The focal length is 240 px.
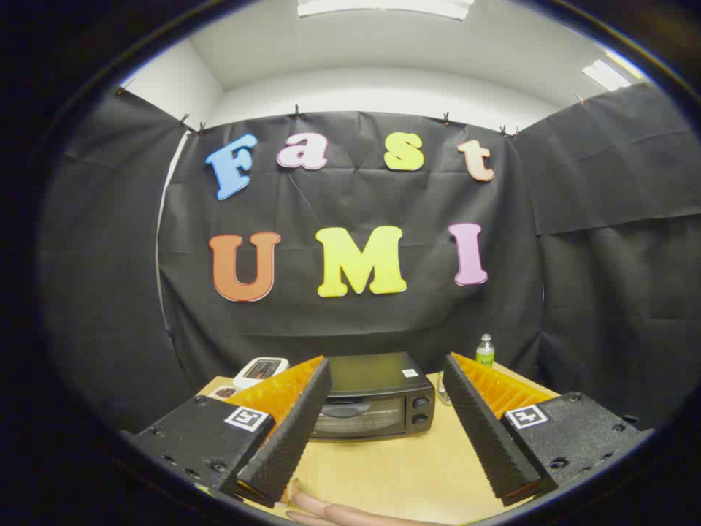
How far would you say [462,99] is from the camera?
109.8 cm

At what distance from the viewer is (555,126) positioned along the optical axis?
0.683 m

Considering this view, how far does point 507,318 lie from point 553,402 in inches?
42.94

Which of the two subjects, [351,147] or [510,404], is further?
[351,147]

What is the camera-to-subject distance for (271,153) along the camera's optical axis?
103.6 cm

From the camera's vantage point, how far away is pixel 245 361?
0.841 m

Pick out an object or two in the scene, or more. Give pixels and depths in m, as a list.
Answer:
- toaster oven [374,398]: 0.393 m
- door handle [345,411]: 0.386 m

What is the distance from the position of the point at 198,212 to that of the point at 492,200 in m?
1.430

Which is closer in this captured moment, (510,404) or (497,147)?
(510,404)

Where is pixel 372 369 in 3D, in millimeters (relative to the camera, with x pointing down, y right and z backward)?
(301, 45, -537)

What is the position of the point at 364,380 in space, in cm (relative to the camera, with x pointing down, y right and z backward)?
(29.9, 2.2, -47.2)

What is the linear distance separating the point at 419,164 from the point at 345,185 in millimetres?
387

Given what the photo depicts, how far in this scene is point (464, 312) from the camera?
0.910 meters

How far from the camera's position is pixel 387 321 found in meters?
0.895

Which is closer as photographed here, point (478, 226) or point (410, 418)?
point (410, 418)

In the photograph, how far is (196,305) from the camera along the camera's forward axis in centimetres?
87.0

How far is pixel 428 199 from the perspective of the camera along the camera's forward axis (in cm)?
102.6

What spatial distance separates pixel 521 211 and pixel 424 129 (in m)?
0.735
